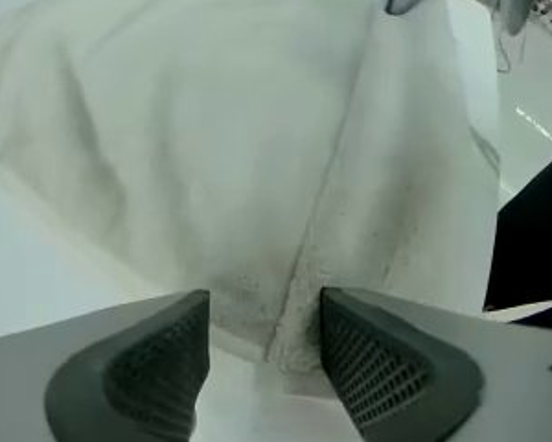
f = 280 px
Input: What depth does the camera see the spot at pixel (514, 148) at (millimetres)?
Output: Around 1217 mm
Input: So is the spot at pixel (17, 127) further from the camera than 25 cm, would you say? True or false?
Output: False
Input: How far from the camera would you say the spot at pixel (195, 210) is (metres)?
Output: Around 0.134 m
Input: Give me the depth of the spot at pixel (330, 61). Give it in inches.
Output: Around 7.1 in
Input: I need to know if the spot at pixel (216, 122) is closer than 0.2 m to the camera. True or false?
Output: True
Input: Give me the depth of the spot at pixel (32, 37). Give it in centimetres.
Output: Around 17.7 cm
